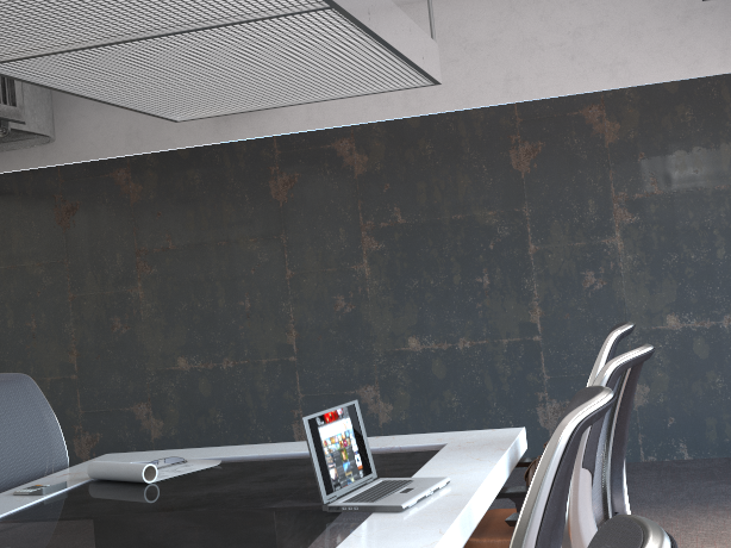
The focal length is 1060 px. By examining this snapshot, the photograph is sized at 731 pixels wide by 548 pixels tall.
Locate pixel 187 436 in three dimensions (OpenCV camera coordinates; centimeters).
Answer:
(-134, 122, 805)

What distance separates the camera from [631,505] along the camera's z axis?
19.6ft

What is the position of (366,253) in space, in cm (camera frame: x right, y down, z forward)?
(1, -15, 764)

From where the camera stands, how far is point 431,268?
7.52 meters

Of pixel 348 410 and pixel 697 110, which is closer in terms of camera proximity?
pixel 348 410

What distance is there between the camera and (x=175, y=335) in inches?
317

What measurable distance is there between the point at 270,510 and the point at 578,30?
4.94 metres

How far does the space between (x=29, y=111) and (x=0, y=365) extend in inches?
85.1

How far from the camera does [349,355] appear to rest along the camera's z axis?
7.70 metres

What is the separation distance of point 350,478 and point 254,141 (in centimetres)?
490

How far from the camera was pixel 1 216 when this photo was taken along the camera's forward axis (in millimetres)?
8440

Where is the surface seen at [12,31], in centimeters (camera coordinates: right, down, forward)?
(-113, -77, 337)

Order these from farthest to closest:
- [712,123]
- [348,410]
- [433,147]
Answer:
[433,147]
[712,123]
[348,410]

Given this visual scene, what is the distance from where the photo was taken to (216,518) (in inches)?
127

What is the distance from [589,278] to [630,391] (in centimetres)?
428

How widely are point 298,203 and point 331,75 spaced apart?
3232 mm

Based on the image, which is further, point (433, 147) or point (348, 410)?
point (433, 147)

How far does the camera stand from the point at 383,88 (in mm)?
4988

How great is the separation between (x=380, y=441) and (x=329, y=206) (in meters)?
3.56

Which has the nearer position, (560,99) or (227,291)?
(560,99)

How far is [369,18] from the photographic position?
3.71m

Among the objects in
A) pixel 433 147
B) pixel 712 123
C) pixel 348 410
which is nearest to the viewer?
pixel 348 410

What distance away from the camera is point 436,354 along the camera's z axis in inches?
296
